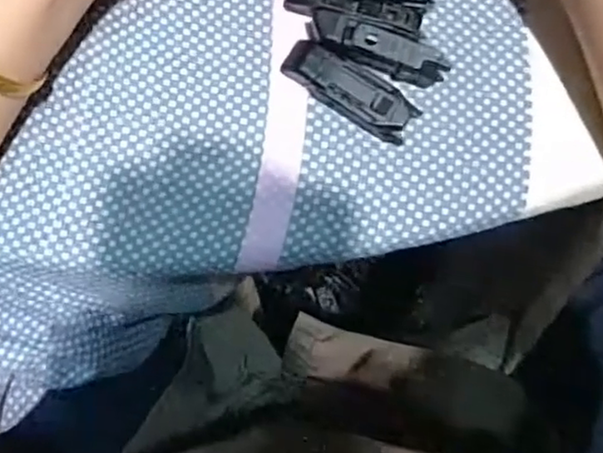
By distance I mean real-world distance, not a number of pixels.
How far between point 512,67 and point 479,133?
37 millimetres

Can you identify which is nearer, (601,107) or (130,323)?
(601,107)

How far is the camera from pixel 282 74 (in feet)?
1.03

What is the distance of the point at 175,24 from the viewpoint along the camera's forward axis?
31.8 cm

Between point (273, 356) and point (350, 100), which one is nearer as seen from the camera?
point (350, 100)

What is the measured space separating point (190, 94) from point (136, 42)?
0.124ft

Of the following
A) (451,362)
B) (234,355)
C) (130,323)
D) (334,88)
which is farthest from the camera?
(451,362)

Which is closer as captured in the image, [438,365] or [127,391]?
[127,391]

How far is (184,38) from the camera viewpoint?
1.043 ft

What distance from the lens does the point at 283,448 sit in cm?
35.1

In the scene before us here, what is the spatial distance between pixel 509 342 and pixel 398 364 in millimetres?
90

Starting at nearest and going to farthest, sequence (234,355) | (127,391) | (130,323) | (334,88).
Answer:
(334,88) → (130,323) → (127,391) → (234,355)

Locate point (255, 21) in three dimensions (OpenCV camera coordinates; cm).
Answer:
(-2.3, -10.1, 32.0)

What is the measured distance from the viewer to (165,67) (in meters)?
0.32

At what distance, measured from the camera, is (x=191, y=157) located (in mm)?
312

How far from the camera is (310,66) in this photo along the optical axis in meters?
0.30

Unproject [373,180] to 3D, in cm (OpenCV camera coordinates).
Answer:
(3.3, -2.2, 31.3)

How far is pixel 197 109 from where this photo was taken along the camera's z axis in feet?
1.03

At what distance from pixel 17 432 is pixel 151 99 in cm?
25.0

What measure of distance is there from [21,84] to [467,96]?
0.666ft

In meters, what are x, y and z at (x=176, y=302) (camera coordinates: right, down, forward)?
(-0.073, 0.044, 0.390)

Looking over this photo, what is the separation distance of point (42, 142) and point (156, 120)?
55mm

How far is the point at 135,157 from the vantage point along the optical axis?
310 millimetres
